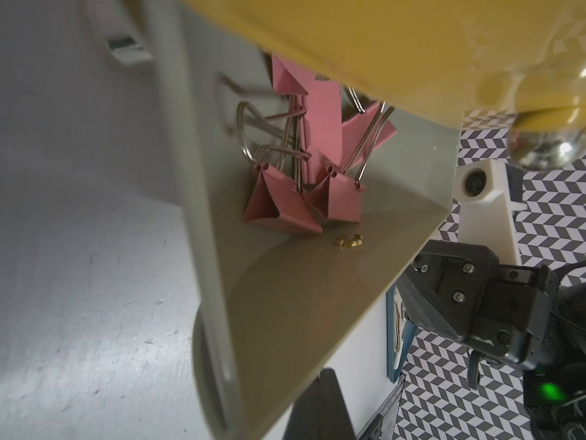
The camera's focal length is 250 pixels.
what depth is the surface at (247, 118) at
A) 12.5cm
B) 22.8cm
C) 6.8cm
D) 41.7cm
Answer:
A
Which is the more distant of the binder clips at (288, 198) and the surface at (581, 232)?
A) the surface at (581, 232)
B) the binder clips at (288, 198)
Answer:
A
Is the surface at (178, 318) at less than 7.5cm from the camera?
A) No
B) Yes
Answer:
A
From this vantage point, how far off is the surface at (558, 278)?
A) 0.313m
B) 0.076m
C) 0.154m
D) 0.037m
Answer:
C
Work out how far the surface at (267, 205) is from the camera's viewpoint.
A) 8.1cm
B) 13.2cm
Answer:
B
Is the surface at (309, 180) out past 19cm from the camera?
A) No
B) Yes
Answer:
A
